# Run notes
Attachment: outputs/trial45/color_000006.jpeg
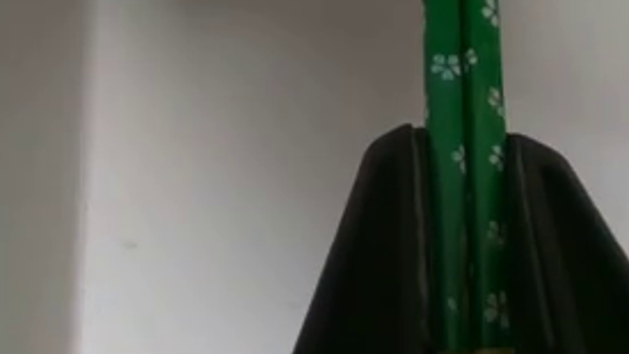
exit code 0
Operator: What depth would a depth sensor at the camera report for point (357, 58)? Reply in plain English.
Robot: In camera coordinates, point (357, 58) has a depth of 21.7 cm.
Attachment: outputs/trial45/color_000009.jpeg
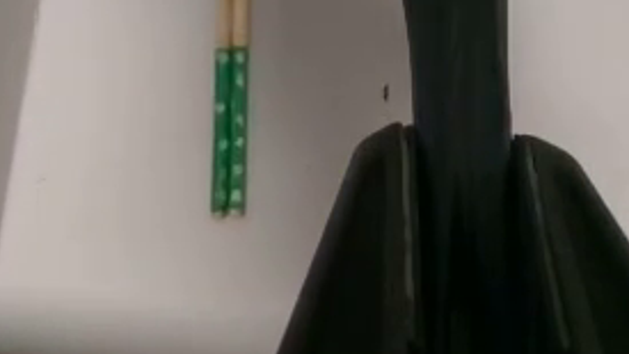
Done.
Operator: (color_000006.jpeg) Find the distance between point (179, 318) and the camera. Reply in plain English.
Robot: Along the camera's viewing axis, point (179, 318) is 23.1 cm out.
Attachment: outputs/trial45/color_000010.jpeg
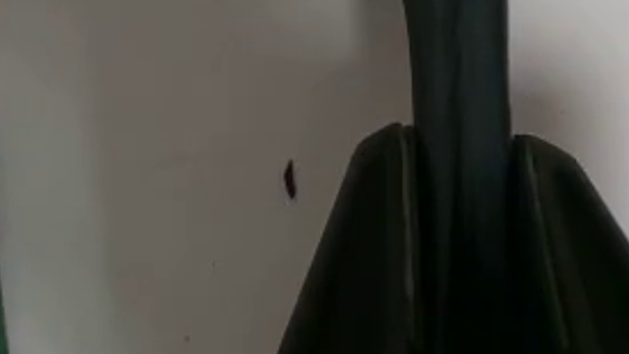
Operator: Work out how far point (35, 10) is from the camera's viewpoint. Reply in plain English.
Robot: The camera is separated from point (35, 10) by 17.1 cm.
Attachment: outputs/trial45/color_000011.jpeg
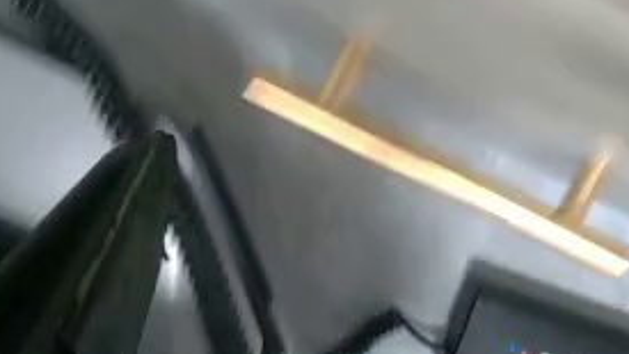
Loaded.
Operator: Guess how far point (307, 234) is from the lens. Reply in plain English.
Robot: Looking through the camera, point (307, 234) is about 73.4 cm away.
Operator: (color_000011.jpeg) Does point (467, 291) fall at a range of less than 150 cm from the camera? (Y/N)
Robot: Y
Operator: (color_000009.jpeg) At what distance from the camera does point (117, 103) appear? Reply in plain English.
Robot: The image puts point (117, 103) at a depth of 33.9 cm.
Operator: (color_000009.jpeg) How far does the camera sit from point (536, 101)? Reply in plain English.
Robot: The distance between the lens and point (536, 101) is 32.0 cm.
